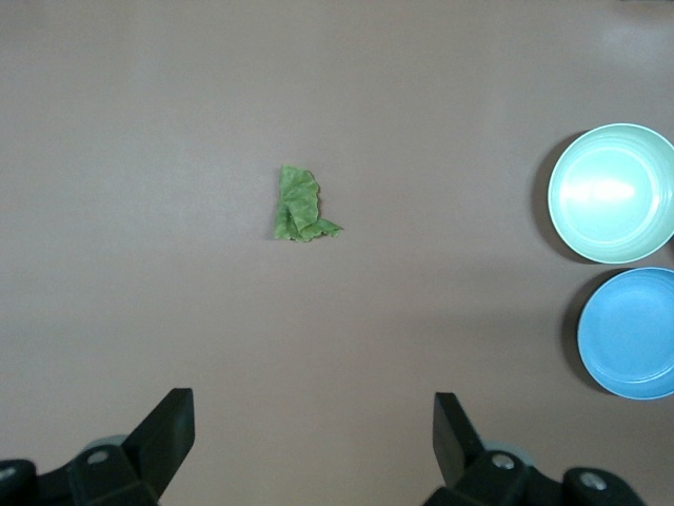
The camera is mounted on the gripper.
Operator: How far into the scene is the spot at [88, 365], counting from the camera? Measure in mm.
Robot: 625 millimetres, roughly.
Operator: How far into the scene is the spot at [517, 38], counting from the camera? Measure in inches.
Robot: I'd say 23 inches.
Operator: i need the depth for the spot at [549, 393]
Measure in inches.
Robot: The camera is 25 inches from the spot at [549, 393].
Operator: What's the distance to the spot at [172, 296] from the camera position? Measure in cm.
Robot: 62 centimetres or so.
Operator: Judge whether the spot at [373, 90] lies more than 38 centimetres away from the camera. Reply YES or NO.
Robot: YES
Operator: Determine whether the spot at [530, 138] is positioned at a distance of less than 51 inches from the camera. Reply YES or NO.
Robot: YES
